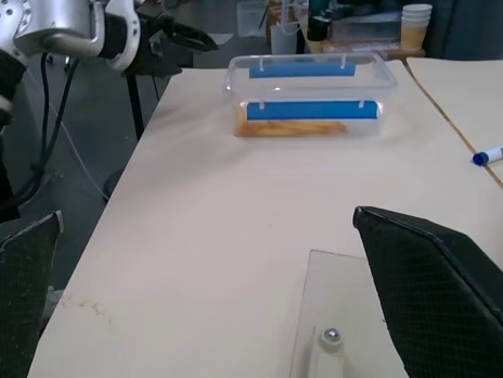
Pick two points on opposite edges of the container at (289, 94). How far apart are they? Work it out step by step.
Physical size ~ 18.7 cm
Edges: (224, 94), (392, 94)
Size in pixels = 392 - 224 = 168 px
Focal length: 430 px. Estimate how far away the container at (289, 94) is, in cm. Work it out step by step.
Distance = focal length * physical size / size in pixels = 430 * 18.7 / 168 = 47.9 cm
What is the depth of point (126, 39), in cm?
45.1
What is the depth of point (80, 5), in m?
0.406
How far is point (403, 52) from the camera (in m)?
1.061
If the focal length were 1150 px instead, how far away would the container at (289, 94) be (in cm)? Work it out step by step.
Distance = focal length * physical size / size in pixels = 1150 * 18.7 / 168 = 128.0 cm
